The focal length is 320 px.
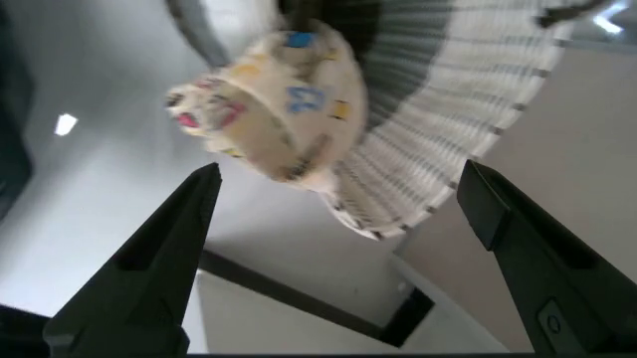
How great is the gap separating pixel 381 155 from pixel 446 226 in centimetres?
62.6

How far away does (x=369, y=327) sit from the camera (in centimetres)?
106.1

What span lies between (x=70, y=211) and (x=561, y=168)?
3.577ft

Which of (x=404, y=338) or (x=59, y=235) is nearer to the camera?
(x=59, y=235)

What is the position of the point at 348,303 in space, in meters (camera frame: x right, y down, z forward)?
(0.101, 0.383, 0.992)

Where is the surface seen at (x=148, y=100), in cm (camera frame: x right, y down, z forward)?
(-29.7, -14.0, 56.8)

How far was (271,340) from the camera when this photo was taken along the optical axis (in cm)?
62.2

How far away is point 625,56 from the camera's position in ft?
2.626

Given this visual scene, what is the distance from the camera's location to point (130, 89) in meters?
0.550

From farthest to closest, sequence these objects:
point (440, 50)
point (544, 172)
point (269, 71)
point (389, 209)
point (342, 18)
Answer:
point (544, 172), point (342, 18), point (440, 50), point (389, 209), point (269, 71)

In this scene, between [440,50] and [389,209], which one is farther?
[440,50]

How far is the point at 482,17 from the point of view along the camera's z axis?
0.357 meters

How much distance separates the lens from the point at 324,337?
0.775m

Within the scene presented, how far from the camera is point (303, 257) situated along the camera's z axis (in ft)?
2.802

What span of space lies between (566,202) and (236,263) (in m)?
0.804

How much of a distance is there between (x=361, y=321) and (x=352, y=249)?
0.961 feet

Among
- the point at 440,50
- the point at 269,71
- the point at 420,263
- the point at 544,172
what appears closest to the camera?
the point at 269,71

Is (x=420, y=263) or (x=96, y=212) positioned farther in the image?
(x=420, y=263)

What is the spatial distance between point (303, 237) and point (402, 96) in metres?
0.497

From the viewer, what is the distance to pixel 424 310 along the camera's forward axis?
3.422ft

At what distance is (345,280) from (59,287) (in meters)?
0.688

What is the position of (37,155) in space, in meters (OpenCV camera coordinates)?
(-0.469, -0.041, 0.534)

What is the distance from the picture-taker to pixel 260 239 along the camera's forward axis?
30.69 inches
